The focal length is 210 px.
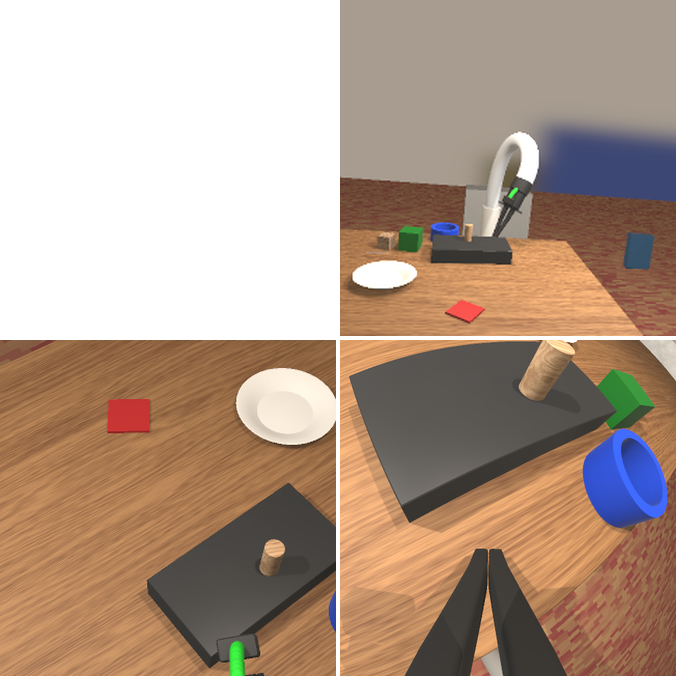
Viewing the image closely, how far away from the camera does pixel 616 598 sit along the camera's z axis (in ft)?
3.40

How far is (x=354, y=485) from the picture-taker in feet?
0.42

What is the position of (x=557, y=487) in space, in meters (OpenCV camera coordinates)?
(0.048, -0.019, 0.193)

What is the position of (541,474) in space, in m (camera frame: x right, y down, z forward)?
(0.032, -0.031, 0.190)

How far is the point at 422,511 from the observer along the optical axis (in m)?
0.13

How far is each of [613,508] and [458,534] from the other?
0.14 m

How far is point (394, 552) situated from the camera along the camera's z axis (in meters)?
0.13

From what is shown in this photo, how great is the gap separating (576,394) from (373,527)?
0.22m

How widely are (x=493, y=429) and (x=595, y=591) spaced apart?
43.84 inches

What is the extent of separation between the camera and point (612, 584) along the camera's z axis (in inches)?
41.18

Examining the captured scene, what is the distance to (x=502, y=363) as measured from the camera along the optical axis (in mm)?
161

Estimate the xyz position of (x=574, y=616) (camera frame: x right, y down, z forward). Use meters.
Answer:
(0.350, 0.543, 0.914)

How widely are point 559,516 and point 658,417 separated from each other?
1.411ft

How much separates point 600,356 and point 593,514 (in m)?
0.42

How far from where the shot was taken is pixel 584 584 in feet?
3.22

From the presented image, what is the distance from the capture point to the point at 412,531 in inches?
5.40

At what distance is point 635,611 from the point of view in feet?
3.51
